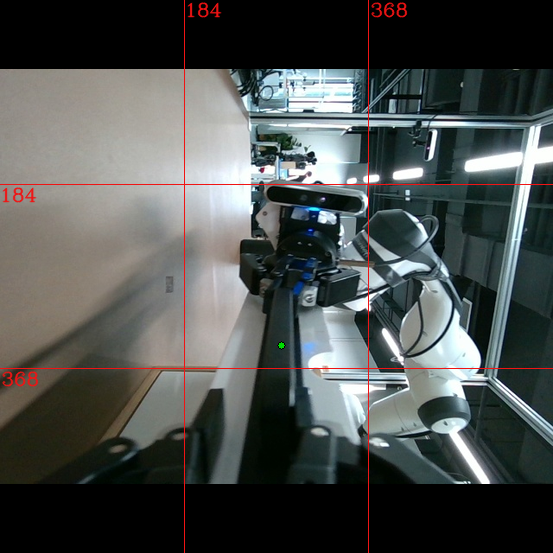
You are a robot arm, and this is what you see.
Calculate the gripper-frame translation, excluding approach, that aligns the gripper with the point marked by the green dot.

That's 1.1 cm to the right and 2.8 cm up.

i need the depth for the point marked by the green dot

Estimated at 17.1 cm.

